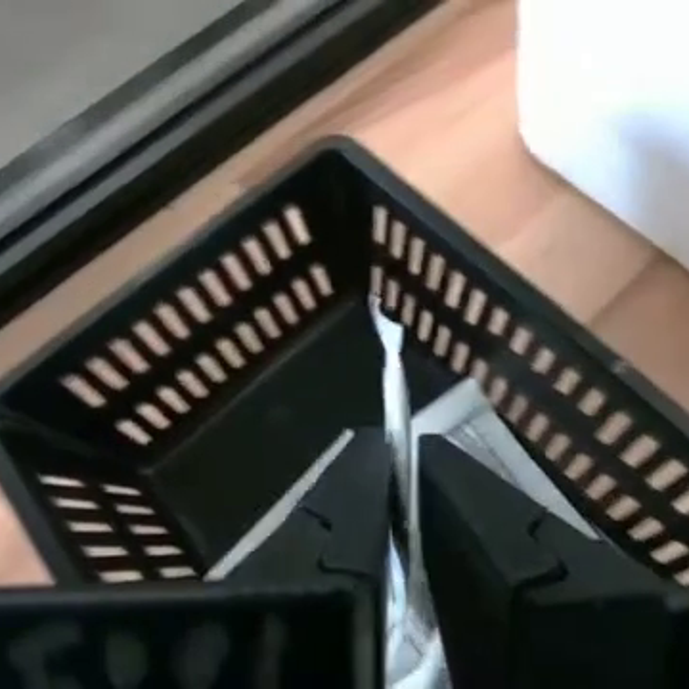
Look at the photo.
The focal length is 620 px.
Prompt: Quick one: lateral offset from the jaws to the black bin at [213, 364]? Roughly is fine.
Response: Left: 5 centimetres

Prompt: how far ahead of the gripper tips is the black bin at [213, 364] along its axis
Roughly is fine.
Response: About 7 centimetres

